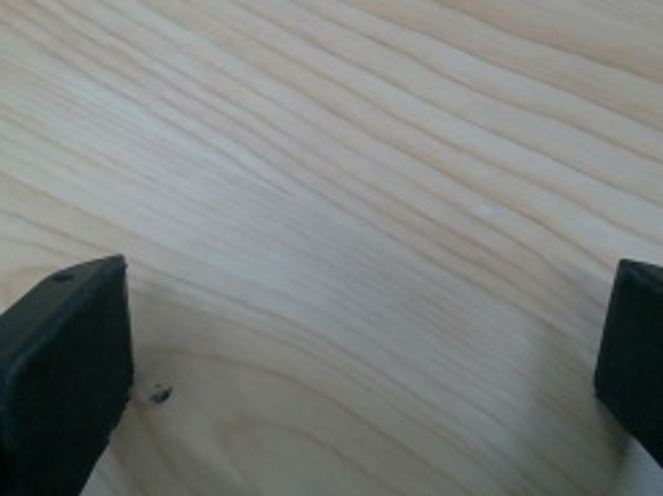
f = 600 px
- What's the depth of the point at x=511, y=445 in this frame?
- ~3.9 in.
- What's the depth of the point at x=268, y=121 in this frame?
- ~5.1 in.
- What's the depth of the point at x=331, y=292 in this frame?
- ~4.4 in.
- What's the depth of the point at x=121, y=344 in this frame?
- ~3.3 in.
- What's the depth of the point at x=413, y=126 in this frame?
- ~5.2 in.
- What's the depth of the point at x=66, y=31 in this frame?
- ~5.6 in.
